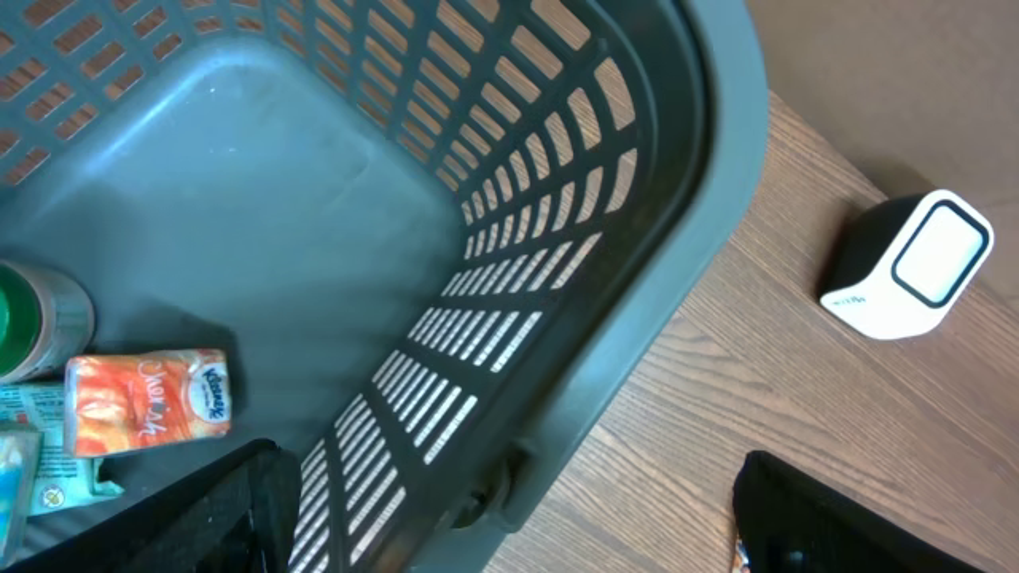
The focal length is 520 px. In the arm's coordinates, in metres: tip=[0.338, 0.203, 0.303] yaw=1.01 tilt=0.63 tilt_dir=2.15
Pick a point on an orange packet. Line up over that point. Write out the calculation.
Orange packet: pixel (147, 400)
Going straight down, the gripper lands at: (417, 398)
Offset right in the image ≈ -0.135 m
Offset up in the image ≈ -0.009 m
Image right, in the arm's axes = (cos(yaw), sin(yaw)) = (cos(1.01), sin(1.01)) = (0.532, 0.847)
Image up, in the arm's axes = (-sin(yaw), cos(yaw)) = (-0.847, 0.532)
Move = offset right × image right + offset up × image up = -0.135 × (0.532, 0.847) + (-0.009) × (-0.847, 0.532) = (-0.064, -0.119) m
New position = tip + move = (0.338, 0.203) + (-0.064, -0.119) = (0.274, 0.084) m
Length of the move = √((-0.064)² + (-0.119)²) = 0.135 m
Lined up already (within 0.02 m)? 0.135 ≥ 0.02, so no
